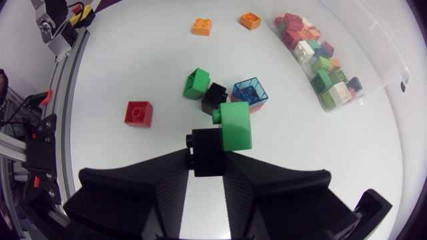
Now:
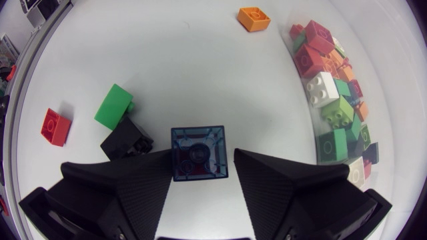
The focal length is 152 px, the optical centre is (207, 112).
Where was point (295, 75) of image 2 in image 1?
[285, 49]
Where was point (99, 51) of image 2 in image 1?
[153, 59]
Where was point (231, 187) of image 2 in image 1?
[274, 113]
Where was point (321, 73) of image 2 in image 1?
[299, 42]
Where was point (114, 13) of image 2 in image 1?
[147, 32]
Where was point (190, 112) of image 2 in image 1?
[237, 79]
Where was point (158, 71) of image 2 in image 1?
[209, 62]
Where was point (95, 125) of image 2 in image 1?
[176, 103]
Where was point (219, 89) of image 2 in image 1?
[247, 65]
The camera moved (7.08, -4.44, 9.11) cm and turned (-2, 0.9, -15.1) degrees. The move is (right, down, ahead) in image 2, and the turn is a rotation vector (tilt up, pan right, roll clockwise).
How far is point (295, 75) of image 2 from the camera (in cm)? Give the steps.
Match in image 1: (285, 49)
Lens distortion: too large to triangulate
Depth by eye ≈ 16.2 cm
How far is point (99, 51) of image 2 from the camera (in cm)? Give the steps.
Match in image 1: (153, 59)
Lens distortion: too large to triangulate
Depth by eye ≈ 14.9 cm
